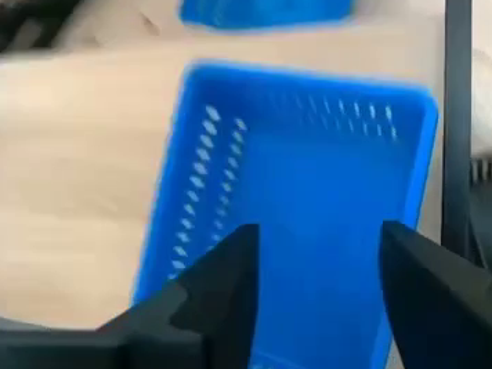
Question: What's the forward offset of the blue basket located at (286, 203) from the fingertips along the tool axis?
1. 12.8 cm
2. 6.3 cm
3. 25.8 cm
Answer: 1

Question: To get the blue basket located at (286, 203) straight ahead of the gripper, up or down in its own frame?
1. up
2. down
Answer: 2

